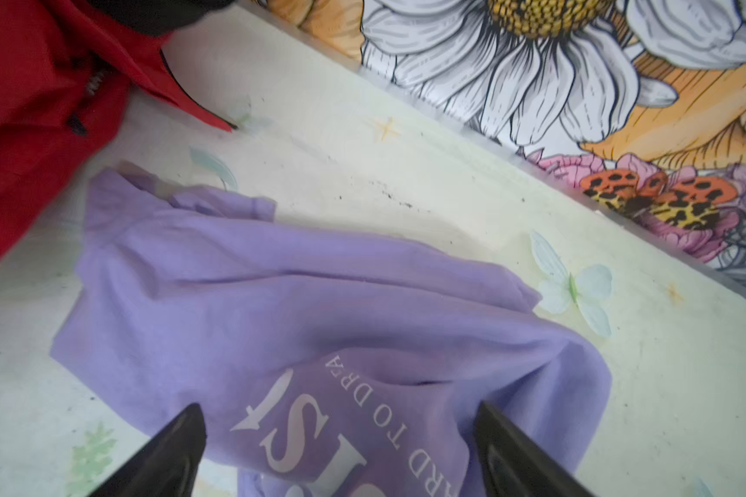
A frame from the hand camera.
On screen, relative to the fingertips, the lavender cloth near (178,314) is higher.
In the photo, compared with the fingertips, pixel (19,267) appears higher.
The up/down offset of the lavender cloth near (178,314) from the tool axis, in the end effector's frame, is 2.5 cm down.
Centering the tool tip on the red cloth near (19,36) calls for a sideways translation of 13.2 cm to the left.
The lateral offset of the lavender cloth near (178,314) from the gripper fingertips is 9.8 cm to the left.
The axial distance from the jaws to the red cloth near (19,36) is 8.8 cm.
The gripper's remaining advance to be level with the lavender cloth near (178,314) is 8.5 cm.
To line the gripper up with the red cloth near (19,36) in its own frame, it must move 10.9 cm up.
